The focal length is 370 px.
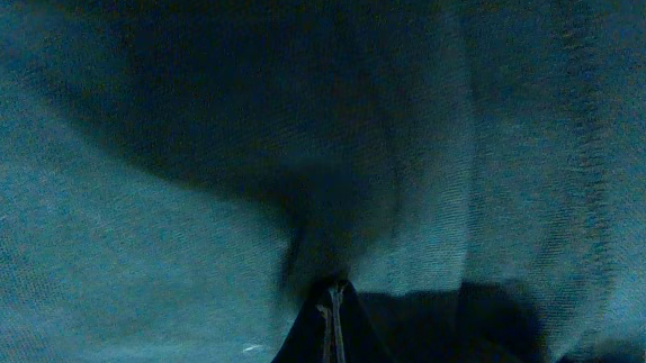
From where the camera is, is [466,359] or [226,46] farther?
[466,359]

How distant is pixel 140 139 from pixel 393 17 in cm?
5.8

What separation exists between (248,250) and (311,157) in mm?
31

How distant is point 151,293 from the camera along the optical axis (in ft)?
0.33

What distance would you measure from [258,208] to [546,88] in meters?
0.07

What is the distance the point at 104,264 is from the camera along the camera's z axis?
0.10 meters

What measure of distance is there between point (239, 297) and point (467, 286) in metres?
0.06

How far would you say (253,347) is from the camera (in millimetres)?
113

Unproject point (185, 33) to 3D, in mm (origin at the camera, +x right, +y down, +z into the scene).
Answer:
(-26, -28, 69)

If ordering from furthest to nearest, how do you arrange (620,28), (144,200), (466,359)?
(466,359)
(144,200)
(620,28)

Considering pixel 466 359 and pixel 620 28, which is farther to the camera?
pixel 466 359

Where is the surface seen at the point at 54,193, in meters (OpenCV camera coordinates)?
(-0.063, 0.003, 0.086)

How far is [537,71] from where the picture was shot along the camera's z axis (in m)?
0.07

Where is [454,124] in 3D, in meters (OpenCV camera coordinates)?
(0.029, -0.012, 0.079)

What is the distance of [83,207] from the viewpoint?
0.288ft

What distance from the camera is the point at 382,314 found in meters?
0.11

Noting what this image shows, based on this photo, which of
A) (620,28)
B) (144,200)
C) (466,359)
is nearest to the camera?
(620,28)

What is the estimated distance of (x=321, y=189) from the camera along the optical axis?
8.6cm

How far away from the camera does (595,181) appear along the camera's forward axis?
8.5cm

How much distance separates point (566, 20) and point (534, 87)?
0.044 feet

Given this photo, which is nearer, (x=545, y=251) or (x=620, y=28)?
(x=620, y=28)

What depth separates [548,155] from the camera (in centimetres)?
8.3

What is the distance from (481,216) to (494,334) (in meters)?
0.05
